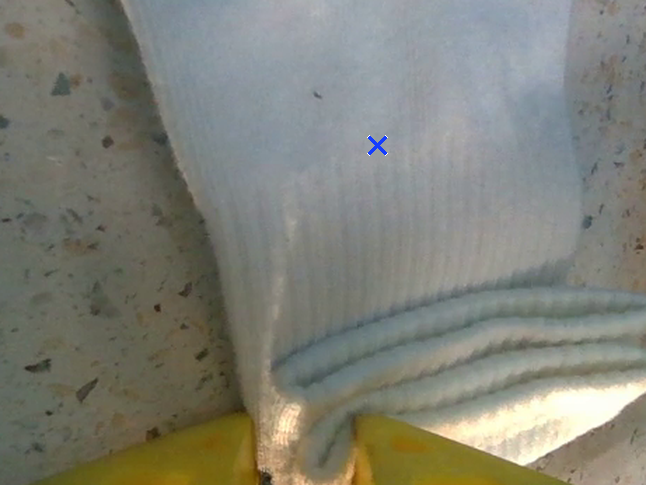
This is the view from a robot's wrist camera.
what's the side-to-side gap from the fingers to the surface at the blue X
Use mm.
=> 12 mm right
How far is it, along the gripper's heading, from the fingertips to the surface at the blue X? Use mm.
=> 17 mm
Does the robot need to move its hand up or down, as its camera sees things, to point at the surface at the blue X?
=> up
